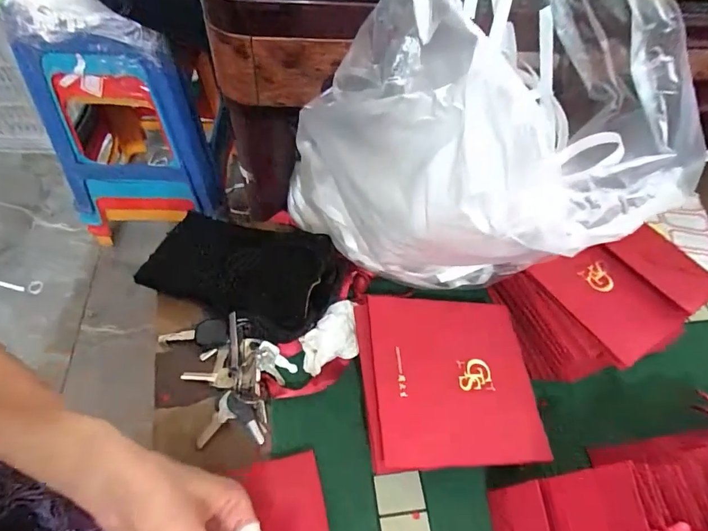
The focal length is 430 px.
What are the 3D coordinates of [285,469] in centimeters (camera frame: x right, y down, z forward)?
(-5.6, 16.7, 34.8)

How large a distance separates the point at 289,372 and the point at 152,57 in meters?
0.62

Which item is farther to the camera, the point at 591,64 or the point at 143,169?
the point at 143,169

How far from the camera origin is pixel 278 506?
1.093ft

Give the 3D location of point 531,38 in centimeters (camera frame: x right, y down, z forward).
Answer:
(14.9, -19.1, 36.1)

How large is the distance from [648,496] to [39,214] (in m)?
1.31

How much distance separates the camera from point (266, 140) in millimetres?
985

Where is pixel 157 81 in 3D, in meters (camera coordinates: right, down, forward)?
(-0.359, -0.336, 0.767)

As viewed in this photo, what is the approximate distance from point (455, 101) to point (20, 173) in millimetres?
1334

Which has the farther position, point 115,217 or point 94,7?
point 115,217

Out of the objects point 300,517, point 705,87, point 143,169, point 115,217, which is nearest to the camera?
point 300,517

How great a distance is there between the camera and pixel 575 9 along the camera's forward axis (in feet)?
1.12

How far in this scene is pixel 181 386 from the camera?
0.40 metres

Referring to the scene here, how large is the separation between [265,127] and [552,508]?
0.88 metres

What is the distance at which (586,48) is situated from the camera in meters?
0.34

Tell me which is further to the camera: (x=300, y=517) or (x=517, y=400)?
(x=517, y=400)

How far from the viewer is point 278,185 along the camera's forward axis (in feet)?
3.55

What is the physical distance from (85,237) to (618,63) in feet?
3.74

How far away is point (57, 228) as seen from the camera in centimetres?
107.1

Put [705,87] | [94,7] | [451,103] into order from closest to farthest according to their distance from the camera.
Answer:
1. [451,103]
2. [705,87]
3. [94,7]

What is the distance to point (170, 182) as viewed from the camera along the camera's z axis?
899 mm

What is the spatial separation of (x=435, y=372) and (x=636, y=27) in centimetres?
28.5

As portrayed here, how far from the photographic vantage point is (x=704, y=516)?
0.865 ft
